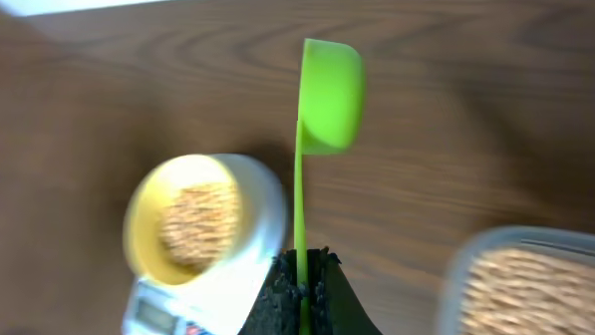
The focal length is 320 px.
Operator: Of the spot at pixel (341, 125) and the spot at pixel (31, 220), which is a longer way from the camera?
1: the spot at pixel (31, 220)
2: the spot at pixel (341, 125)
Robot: 1
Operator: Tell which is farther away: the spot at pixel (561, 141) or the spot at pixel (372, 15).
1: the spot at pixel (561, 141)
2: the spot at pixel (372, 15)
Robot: 2
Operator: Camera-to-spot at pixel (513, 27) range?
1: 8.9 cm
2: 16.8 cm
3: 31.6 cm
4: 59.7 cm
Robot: 3
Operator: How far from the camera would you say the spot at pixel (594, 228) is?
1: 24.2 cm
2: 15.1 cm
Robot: 1
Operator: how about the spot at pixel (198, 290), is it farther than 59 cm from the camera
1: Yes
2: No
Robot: 2
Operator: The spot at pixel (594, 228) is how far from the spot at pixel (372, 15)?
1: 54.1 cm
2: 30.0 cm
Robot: 2
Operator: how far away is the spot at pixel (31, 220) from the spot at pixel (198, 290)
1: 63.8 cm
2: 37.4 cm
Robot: 2
